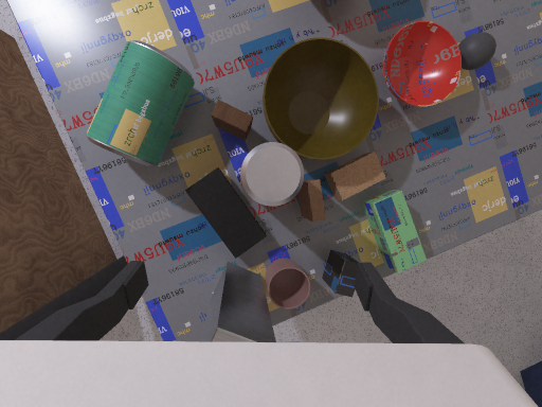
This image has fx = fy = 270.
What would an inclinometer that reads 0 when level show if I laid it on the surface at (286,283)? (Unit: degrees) 0 degrees
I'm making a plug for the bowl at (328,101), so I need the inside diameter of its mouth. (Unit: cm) 12.6cm
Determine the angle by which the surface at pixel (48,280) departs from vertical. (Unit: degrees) 0 degrees
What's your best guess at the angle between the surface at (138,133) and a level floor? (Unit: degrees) 29 degrees
